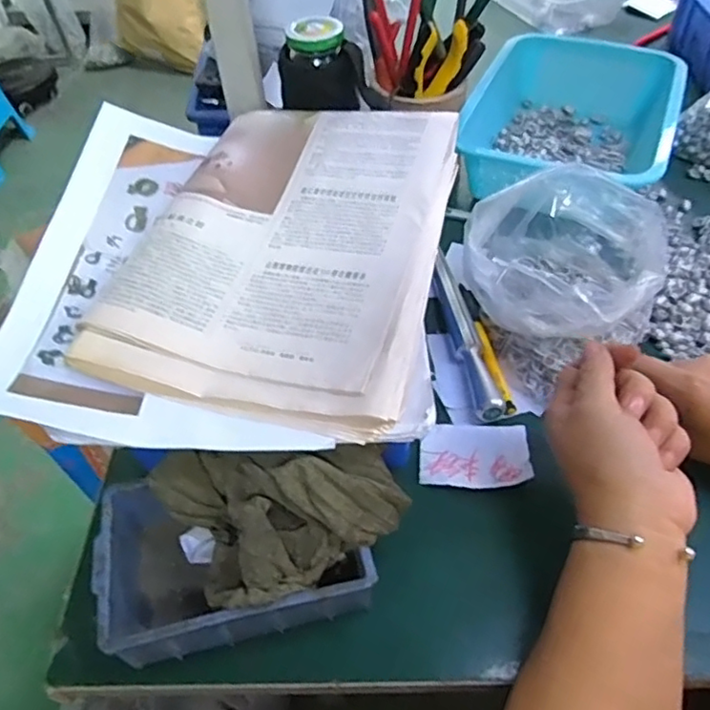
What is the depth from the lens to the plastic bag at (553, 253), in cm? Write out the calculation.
Opposite edges: (463, 251), (667, 251)
Real span across the line of sight ≈ 15.8 cm
Span in pixels = 667 - 463 = 204 px
Focal length ≈ 590 px
Depth = focal length · real span / span in pixels = 590 · 15.8 / 204 = 45.7 cm
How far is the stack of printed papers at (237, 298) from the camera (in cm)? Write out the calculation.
Opposite edges: (80, 322), (424, 320)
Real span across the line of sight ≈ 23.8 cm
Span in pixels = √((424 - 80)² + (322 - 320)²) = 344 px
Depth = focal length · real span / span in pixels = 590 · 23.8 / 344 = 40.8 cm
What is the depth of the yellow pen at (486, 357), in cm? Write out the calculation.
Opposite edges: (462, 285), (511, 415)
Real span across the line of sight ≈ 11.1 cm
Span in pixels = √((511 - 462)² + (415 - 285)²) = 139 px
Depth = focal length · real span / span in pixels = 590 · 11.1 / 139 = 47.1 cm
